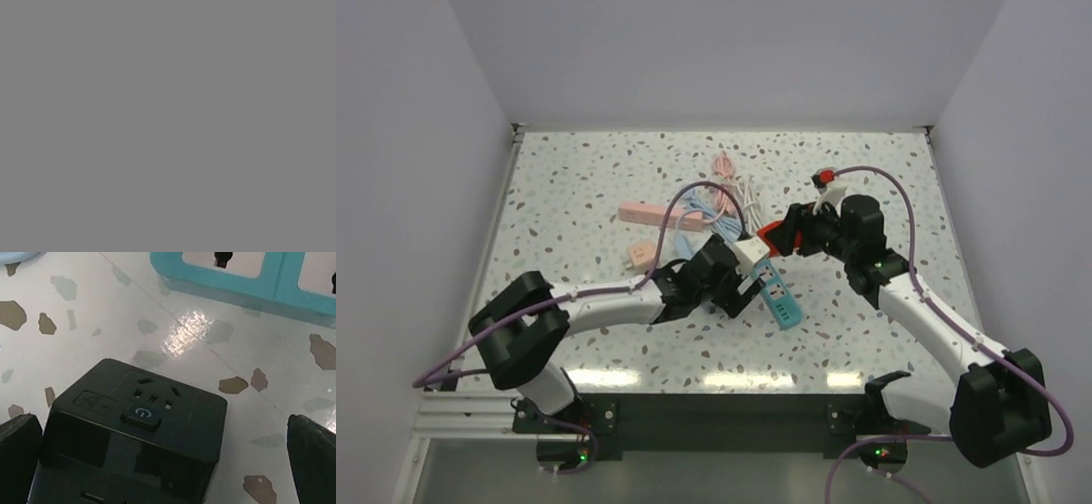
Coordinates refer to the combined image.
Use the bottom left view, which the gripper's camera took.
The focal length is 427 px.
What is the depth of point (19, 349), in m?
0.22
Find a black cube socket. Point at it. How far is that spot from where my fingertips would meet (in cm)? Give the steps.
Where the fingertips would meet: at (162, 423), depth ≈ 14.8 cm
Black cube socket: at (125, 481), depth ≈ 13.5 cm
Forward = object depth − fingertip depth = 13.5 − 14.8 = -1.3 cm
Right of the fingertips ≈ -1.1 cm
Down from the fingertips ≈ 1.7 cm
Distance = √(forward² + right² + down²) = √((-1.3)² + (-1.1)² + 1.7²) = 2.4 cm
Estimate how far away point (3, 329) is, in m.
0.22
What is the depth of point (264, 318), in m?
0.20
